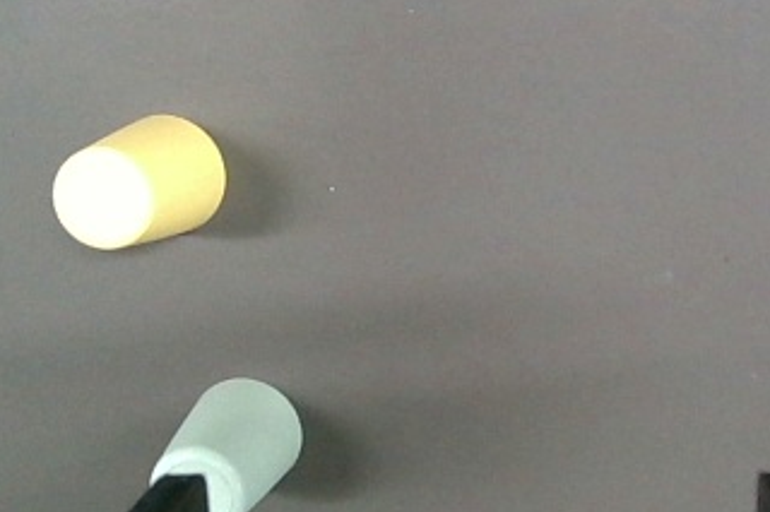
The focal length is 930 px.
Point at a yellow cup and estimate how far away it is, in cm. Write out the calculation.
Location: (147, 186)
Endpoints: (54, 206), (222, 158)
Size in the image = sqrt((222 - 54)^2 + (206 - 158)^2) = 175 px
True size ≈ 10.4 cm
Depth = focal length * true size / size in the image = 930 * 10.4 / 175 = 55.3 cm
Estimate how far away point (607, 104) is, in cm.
57.0
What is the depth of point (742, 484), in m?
0.609
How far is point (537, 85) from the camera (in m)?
0.569
